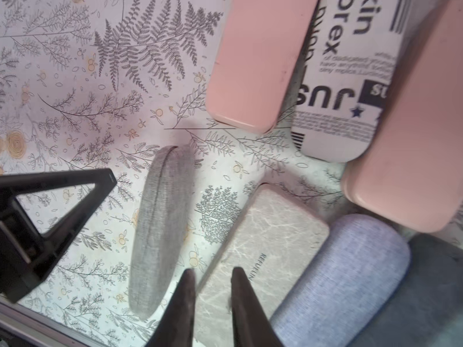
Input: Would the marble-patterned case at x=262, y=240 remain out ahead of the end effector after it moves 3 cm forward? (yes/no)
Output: yes
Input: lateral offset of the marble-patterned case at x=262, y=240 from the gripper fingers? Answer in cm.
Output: Roughly 4.4 cm right.
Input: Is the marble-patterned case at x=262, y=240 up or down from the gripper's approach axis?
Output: You'd move down.
